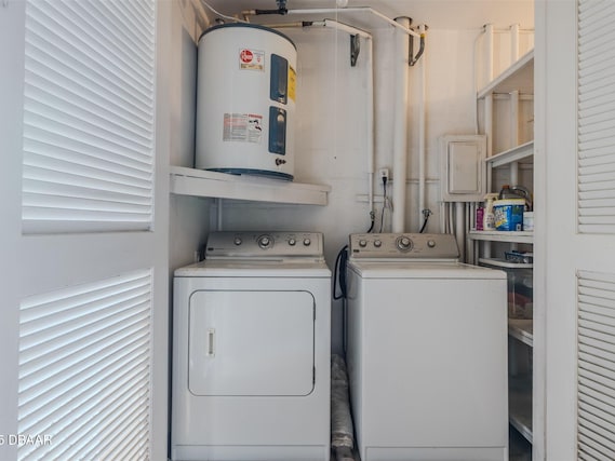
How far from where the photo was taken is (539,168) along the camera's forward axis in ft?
4.33

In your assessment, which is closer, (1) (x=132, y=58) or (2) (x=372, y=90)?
(1) (x=132, y=58)

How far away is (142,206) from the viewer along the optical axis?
1.20 meters

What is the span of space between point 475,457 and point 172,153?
6.50ft

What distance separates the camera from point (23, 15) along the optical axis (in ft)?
2.28

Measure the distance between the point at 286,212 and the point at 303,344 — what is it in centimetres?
105

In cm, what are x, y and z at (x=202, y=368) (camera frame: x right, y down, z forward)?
(-46, 61, 150)

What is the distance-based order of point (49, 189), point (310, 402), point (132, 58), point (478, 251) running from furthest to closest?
point (478, 251), point (310, 402), point (132, 58), point (49, 189)

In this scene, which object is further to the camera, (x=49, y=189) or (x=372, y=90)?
(x=372, y=90)

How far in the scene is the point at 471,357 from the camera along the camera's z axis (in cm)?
151

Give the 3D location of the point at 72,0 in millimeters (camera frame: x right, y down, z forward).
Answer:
(-581, -571, 846)

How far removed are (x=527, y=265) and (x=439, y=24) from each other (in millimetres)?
1674

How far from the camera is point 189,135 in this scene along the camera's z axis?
189 cm

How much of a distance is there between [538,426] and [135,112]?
1913 millimetres

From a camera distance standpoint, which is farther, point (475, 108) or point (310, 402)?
point (475, 108)

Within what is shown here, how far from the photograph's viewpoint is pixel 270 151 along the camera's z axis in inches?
67.7

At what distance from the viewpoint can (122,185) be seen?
3.53ft

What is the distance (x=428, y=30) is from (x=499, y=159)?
3.41 feet

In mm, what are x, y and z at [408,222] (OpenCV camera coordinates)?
(696, -52, 2340)

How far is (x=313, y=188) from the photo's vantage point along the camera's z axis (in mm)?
2125

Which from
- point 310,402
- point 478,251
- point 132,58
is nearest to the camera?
point 132,58

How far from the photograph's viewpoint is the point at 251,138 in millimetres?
1663

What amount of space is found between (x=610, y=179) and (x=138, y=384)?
170 centimetres
